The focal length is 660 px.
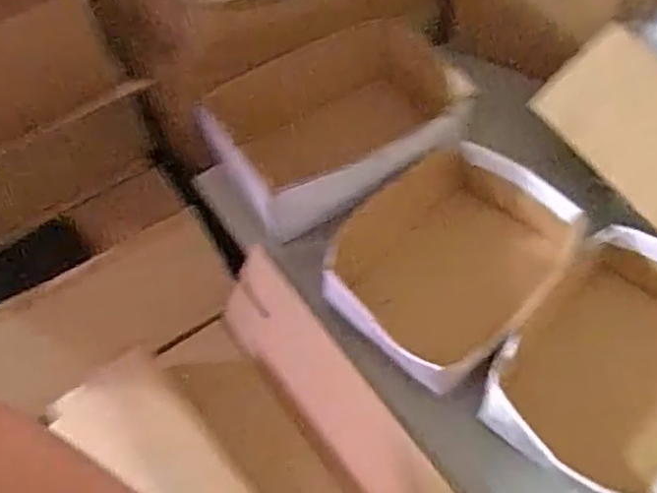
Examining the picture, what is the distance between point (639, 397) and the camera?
0.594 metres

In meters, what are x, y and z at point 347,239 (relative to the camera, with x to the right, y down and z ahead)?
(0.020, -0.007, 0.656)

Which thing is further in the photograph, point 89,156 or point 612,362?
point 89,156

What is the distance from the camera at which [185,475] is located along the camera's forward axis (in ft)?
1.841

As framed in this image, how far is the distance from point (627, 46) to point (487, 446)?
17.25 inches

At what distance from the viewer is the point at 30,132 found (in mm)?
817

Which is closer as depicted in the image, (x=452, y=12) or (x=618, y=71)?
(x=618, y=71)

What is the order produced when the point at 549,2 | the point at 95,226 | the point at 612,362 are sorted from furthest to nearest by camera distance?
the point at 549,2 → the point at 95,226 → the point at 612,362

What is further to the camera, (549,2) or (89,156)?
(549,2)

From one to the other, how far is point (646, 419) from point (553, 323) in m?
0.120

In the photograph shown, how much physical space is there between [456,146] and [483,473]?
13.01 inches

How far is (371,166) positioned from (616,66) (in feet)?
0.937

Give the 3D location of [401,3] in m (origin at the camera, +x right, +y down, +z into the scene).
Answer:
(0.087, -0.284, 0.772)

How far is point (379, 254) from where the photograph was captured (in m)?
0.673

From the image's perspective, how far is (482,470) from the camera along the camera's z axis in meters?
0.592

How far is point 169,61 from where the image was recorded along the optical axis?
0.787m

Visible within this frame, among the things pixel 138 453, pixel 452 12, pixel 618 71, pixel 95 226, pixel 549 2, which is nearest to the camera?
pixel 138 453

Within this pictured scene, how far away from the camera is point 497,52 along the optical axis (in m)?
0.885

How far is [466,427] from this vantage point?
60.1 cm

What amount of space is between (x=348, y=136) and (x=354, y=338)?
15.05 inches

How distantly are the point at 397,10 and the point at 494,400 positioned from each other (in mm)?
474

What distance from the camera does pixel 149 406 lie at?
59.0 cm

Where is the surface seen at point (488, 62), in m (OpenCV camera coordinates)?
(0.219, -0.251, 0.892)
